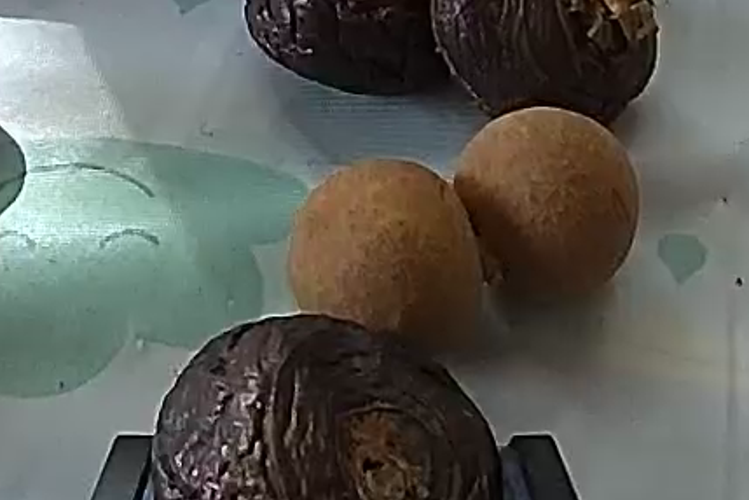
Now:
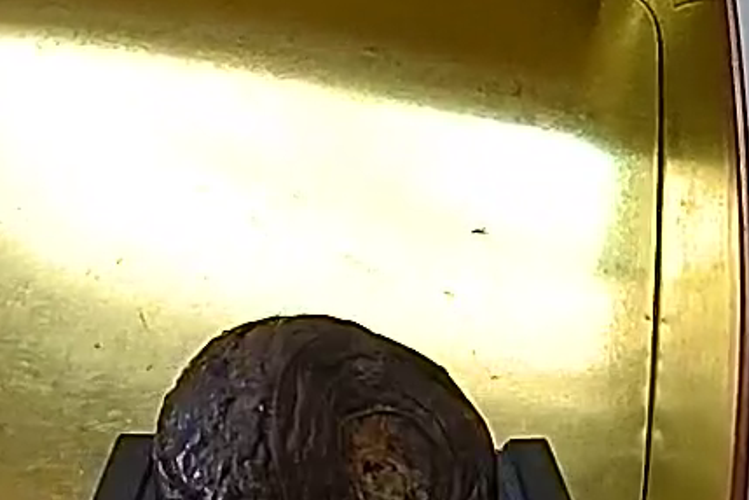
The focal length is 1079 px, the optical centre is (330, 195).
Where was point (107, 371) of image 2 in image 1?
out of view
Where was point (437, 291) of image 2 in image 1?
out of view
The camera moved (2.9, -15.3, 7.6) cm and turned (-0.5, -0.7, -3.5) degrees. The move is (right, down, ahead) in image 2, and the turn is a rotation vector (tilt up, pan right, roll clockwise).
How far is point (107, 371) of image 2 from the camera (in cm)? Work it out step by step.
Same point in image 1: out of view, so can't triangulate
Estimated depth ≈ 16.6 cm
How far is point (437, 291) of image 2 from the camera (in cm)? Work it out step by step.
Same point in image 1: out of view, so can't triangulate
Estimated depth ≈ 17.5 cm
